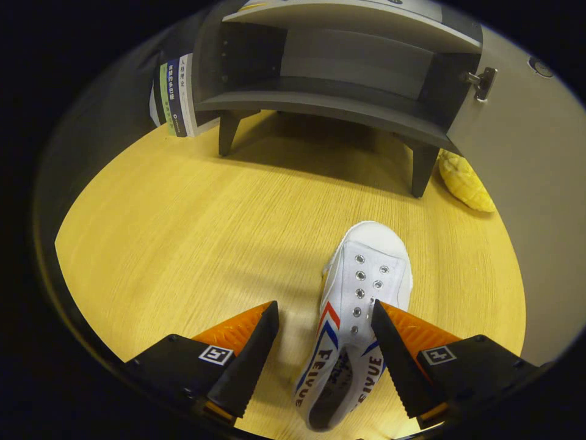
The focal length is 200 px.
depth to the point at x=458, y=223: 22.6 cm
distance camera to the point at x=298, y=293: 17.2 cm
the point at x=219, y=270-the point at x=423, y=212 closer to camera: the point at x=219, y=270
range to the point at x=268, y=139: 34.3 cm
